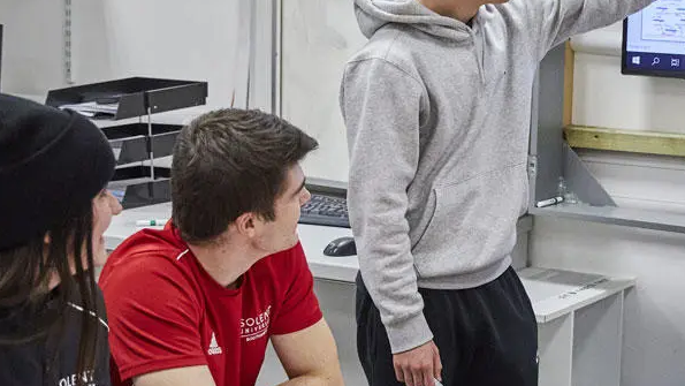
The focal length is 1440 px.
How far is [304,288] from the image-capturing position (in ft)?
8.07

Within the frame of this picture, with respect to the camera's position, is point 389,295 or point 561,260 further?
point 561,260

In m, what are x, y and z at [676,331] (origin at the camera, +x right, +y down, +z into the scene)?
(0.87, 0.36, 3.71)

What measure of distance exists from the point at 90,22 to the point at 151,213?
3.14ft

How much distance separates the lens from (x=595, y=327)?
3.75 meters

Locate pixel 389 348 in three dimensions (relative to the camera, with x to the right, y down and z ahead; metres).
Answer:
(0.09, 0.30, 2.78)

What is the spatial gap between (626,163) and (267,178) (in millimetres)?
1764

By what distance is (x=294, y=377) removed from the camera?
2.45 metres

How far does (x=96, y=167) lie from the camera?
71.1 inches

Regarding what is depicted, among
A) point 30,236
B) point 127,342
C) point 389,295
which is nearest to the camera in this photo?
point 30,236

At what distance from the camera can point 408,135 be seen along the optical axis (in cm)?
267

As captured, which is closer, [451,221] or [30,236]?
[30,236]

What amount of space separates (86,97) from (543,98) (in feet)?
4.13

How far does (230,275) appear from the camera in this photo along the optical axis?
7.48 feet

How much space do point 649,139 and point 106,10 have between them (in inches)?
73.4

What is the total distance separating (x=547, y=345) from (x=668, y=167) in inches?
23.8

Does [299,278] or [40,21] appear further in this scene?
[40,21]

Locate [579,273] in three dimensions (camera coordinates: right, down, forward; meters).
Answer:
(0.63, 0.22, 3.82)

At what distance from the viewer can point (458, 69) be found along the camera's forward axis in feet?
8.92

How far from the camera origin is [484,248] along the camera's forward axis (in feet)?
9.04

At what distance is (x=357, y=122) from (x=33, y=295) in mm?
992

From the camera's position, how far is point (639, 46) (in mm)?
3642

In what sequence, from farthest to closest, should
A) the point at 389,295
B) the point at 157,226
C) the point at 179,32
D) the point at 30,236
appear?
the point at 179,32 > the point at 157,226 > the point at 389,295 > the point at 30,236
